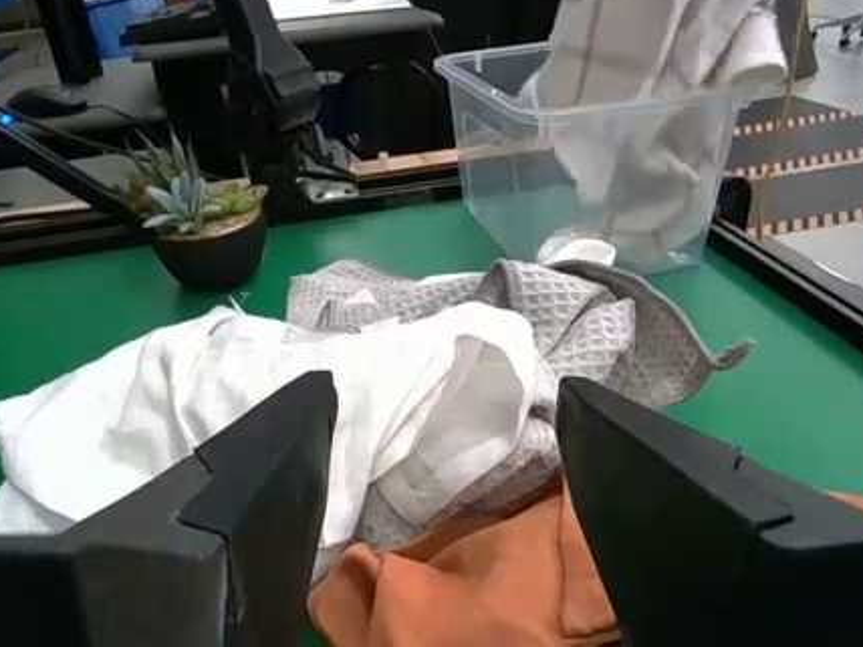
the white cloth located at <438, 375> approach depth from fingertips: 122 millimeters
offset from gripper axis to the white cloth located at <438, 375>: 9 millimeters to the right, then 62 millimeters down
